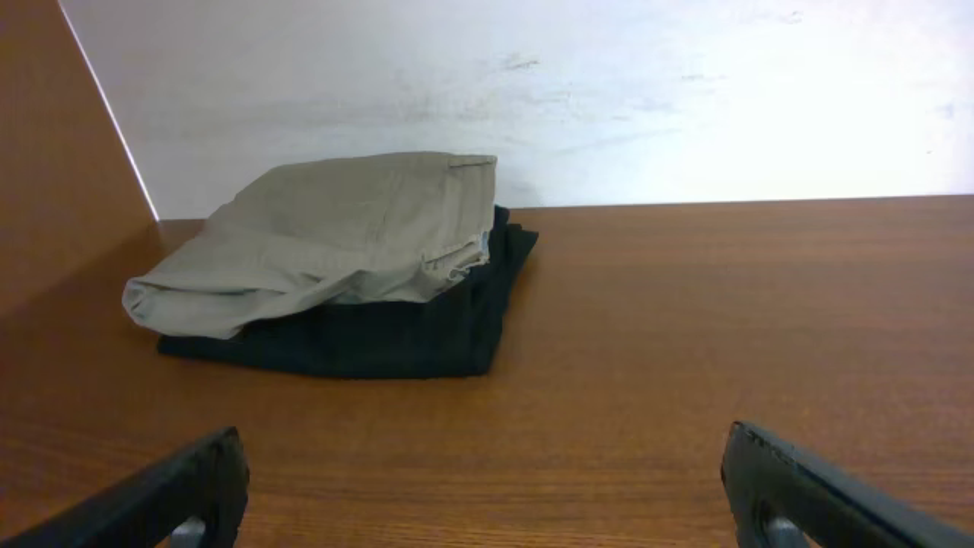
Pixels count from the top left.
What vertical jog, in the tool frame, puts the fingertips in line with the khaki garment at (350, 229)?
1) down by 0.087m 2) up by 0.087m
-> 1
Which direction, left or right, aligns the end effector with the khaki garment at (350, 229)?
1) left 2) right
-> 1
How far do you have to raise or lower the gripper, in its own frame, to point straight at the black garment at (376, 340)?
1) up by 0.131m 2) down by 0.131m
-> 2
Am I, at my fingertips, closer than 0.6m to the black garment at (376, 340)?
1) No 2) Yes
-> 2
